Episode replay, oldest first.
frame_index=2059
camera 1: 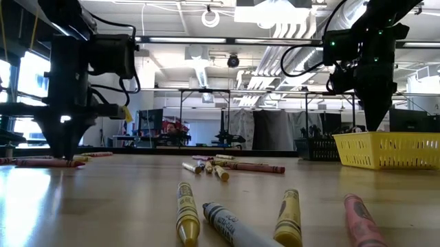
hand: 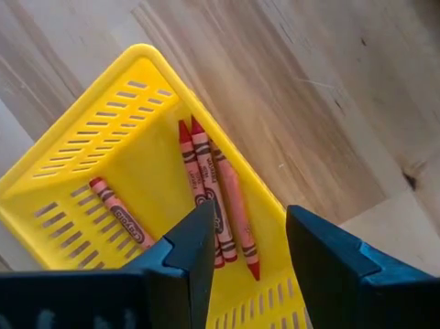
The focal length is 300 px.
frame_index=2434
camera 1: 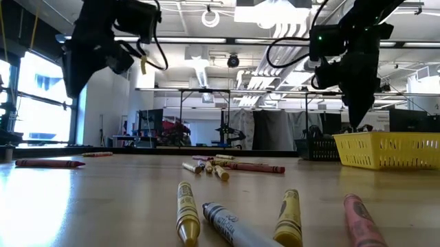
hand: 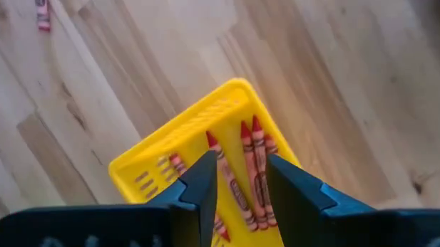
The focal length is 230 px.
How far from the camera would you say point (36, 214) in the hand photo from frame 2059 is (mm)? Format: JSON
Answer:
{"value_mm": 155}
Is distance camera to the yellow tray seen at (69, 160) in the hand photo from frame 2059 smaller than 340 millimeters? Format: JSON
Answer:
{"value": true}
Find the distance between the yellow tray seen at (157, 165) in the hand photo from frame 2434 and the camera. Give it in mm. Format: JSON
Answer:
{"value_mm": 188}
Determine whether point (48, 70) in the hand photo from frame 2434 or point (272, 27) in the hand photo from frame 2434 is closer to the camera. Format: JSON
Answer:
{"value": "point (272, 27) in the hand photo from frame 2434"}
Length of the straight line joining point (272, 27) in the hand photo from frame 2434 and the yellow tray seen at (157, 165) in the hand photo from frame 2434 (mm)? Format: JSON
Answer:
{"value_mm": 138}
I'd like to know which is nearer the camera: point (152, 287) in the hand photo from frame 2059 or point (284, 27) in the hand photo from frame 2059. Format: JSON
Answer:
{"value": "point (152, 287) in the hand photo from frame 2059"}
